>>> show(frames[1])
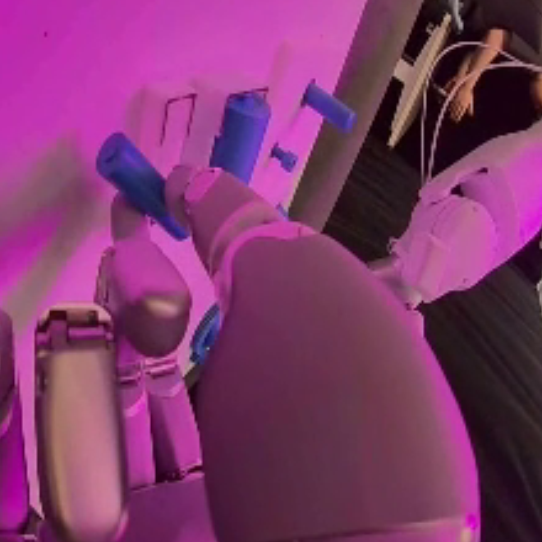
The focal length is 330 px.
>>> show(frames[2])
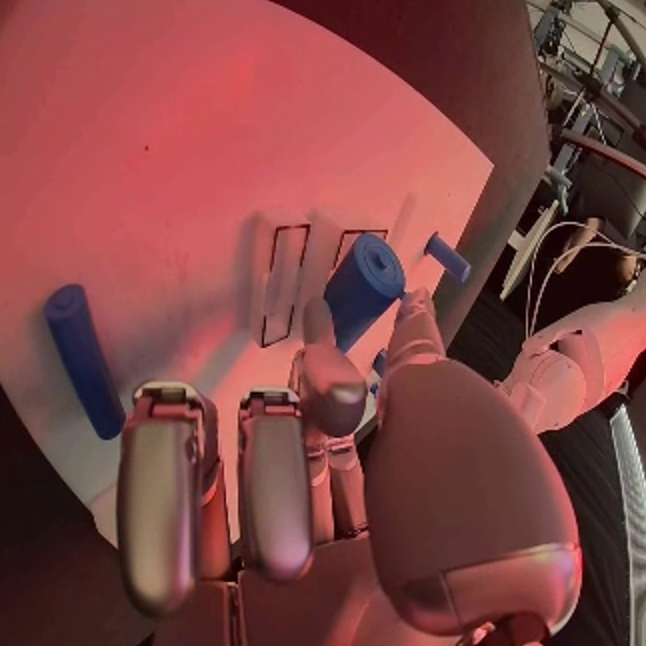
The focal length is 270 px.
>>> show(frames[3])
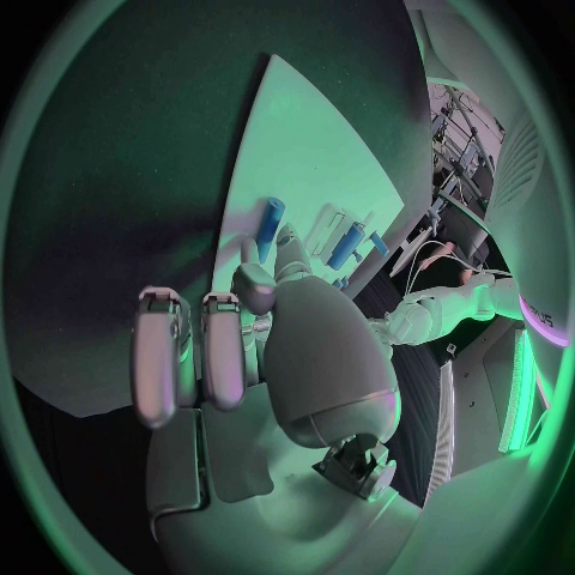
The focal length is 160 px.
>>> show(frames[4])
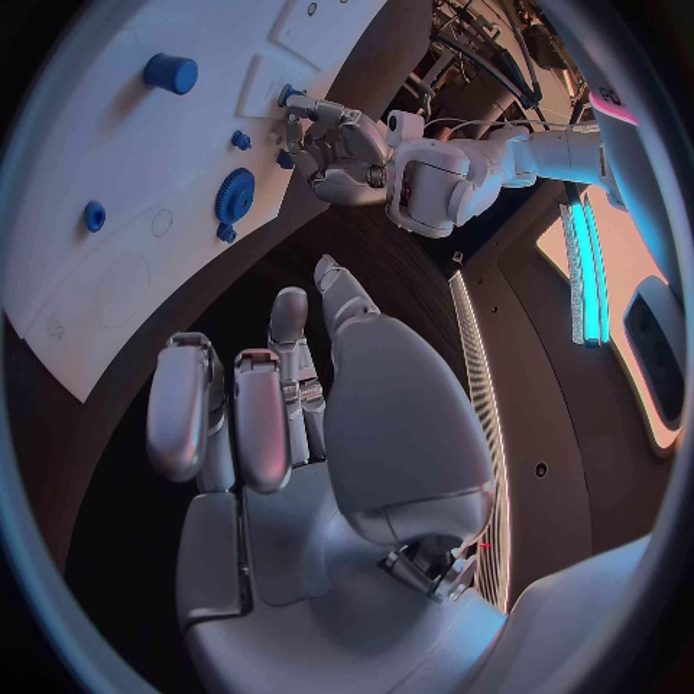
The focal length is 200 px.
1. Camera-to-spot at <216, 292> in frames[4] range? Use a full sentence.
The depth of the spot at <216, 292> in frames[4] is 30.9 cm.
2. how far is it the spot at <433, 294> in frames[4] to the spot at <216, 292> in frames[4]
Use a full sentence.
The actual distance between the spot at <433, 294> in frames[4] and the spot at <216, 292> in frames[4] is close to 208.1 cm.
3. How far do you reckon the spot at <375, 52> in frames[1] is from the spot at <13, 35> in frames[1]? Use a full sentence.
The spot at <375, 52> in frames[1] and the spot at <13, 35> in frames[1] are 46.7 cm apart.
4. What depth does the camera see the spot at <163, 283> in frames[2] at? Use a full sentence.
Relative to the camera, the spot at <163, 283> in frames[2] sits at a depth of 9.6 cm.
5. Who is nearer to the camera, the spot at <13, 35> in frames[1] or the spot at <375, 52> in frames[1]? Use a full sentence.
Between the spot at <13, 35> in frames[1] and the spot at <375, 52> in frames[1], the lens is nearest to the spot at <13, 35> in frames[1].
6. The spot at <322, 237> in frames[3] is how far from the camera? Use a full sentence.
The spot at <322, 237> in frames[3] has a depth from the camera of 18.4 cm.
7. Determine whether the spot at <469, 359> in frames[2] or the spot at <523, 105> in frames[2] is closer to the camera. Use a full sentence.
When the spot at <469, 359> in frames[2] and the spot at <523, 105> in frames[2] are compared by distance to the camera, the closer is the spot at <523, 105> in frames[2].
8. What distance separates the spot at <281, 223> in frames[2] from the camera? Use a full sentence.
Measured from the camera, the spot at <281, 223> in frames[2] is 11.1 cm away.
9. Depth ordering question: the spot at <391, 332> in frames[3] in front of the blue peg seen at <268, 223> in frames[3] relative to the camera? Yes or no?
no
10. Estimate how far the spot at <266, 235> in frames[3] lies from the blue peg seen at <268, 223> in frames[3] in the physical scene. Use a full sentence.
The direct distance between the blue peg seen at <268, 223> in frames[3] and the spot at <266, 235> in frames[3] works out to 0.9 cm.
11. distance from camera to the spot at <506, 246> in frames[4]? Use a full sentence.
The z-distance from the camera to the spot at <506, 246> in frames[4] is 186.3 cm.
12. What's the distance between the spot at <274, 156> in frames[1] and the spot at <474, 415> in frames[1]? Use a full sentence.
A straight line from the spot at <274, 156> in frames[1] to the spot at <474, 415> in frames[1] would be 142.4 cm long.
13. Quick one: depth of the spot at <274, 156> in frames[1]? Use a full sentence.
The camera's distance to the spot at <274, 156> in frames[1] comes out to 26.0 cm.
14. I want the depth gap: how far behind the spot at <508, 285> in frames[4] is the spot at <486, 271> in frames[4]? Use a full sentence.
The front-to-back separation from the spot at <508, 285> in frames[4] back to the spot at <486, 271> in frames[4] is 39.7 cm.
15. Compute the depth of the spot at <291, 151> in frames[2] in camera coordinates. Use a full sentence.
In camera coordinates, the spot at <291, 151> in frames[2] has a depth of 10.6 cm.
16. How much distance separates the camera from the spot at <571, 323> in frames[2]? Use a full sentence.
From where the picture was taken, the spot at <571, 323> in frames[2] is about 26.1 cm away.
